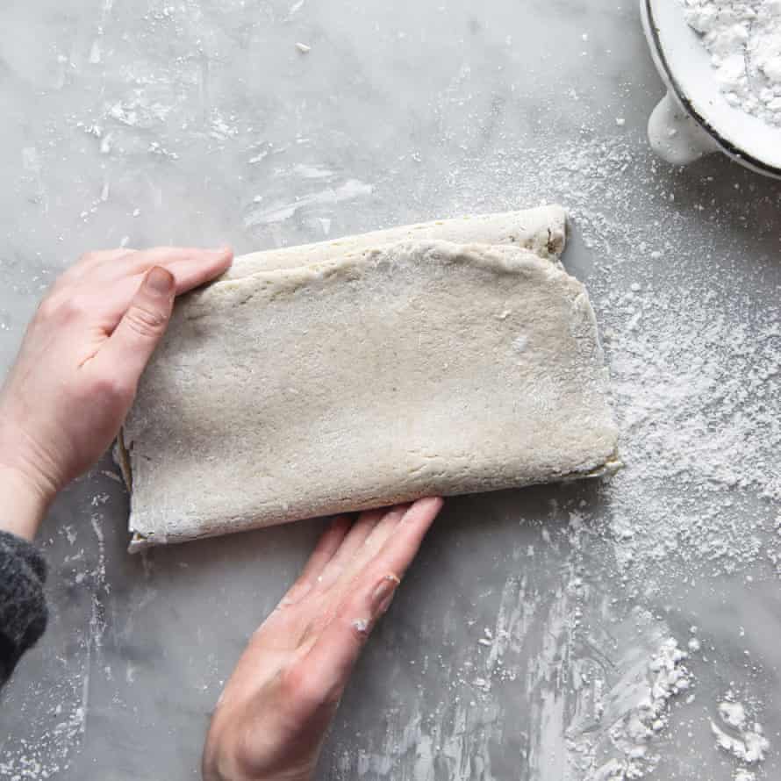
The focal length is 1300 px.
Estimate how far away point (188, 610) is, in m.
0.831
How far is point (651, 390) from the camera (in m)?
0.821
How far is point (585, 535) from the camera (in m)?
0.824
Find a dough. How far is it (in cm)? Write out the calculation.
Position in the image: (366, 385)
Edge pixels: (124, 434), (598, 340)
Size in pixels = sqrt((598 - 124)^2 + (434 - 340)^2) = 483 px
Physical size: about 29.0 cm
Depth = focal length * physical size / size in pixels = 1300 * 29.0 / 483 = 78.1 cm
